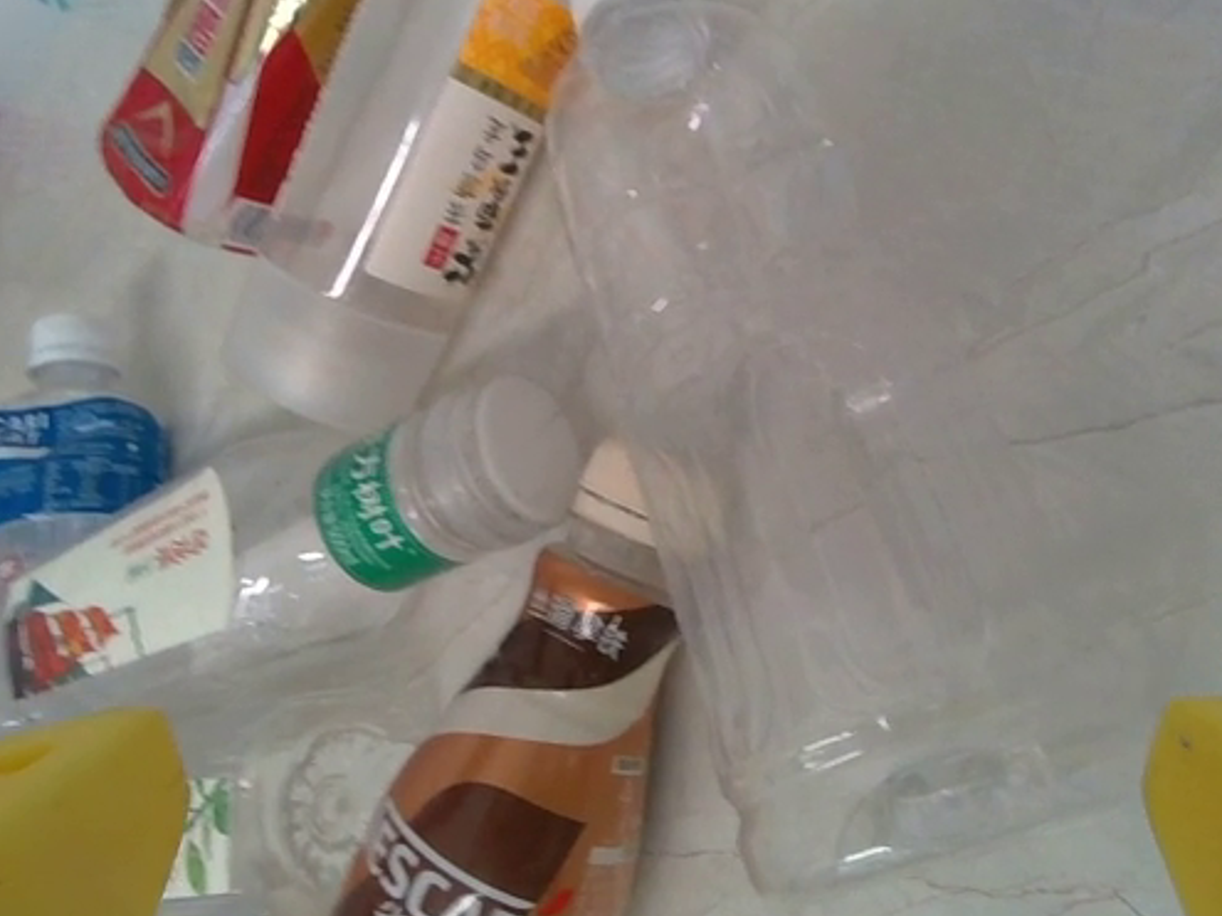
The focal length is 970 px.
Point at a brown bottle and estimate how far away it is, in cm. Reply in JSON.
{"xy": [485, 833], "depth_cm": 19.0}
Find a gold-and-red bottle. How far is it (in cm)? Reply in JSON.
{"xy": [240, 13], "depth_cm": 28.5}
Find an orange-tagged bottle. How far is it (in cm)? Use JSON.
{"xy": [457, 166], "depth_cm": 25.1}
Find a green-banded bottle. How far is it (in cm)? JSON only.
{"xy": [361, 512], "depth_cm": 23.3}
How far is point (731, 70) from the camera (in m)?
0.245
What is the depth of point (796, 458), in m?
0.217
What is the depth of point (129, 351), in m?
0.430
